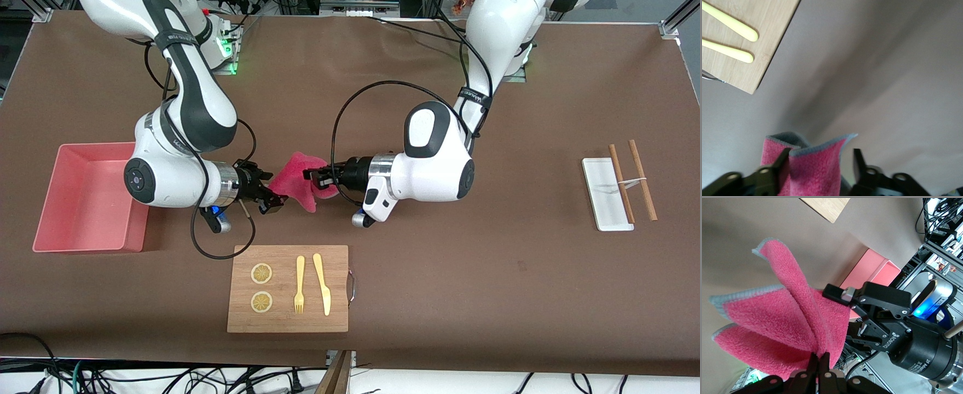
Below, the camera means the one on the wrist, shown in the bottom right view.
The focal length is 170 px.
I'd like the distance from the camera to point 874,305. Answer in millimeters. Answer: It's 216 mm away.
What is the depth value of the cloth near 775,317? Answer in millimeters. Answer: I'd say 136 mm.
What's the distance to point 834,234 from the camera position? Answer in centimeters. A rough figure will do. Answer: 51 cm.
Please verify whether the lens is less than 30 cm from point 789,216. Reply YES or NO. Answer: NO
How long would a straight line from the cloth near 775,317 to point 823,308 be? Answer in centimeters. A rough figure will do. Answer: About 7 cm.
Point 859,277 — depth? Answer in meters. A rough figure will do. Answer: The depth is 0.72 m.
